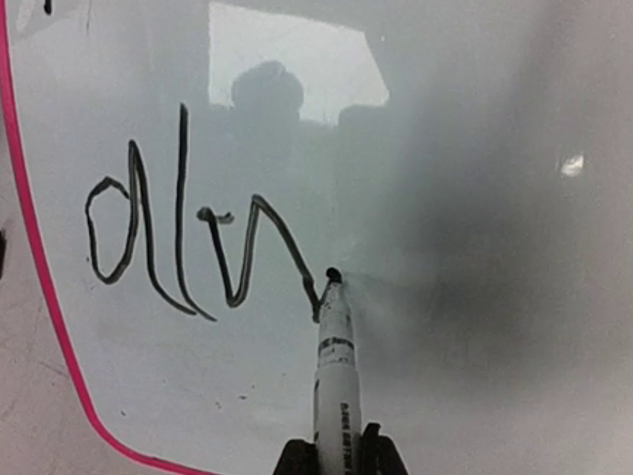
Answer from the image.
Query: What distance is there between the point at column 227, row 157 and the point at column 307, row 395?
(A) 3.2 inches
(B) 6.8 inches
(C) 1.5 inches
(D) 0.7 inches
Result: (A) 3.2 inches
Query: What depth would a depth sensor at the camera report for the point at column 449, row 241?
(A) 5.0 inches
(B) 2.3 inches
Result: (A) 5.0 inches
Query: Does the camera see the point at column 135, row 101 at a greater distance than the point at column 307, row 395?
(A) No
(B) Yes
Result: (A) No
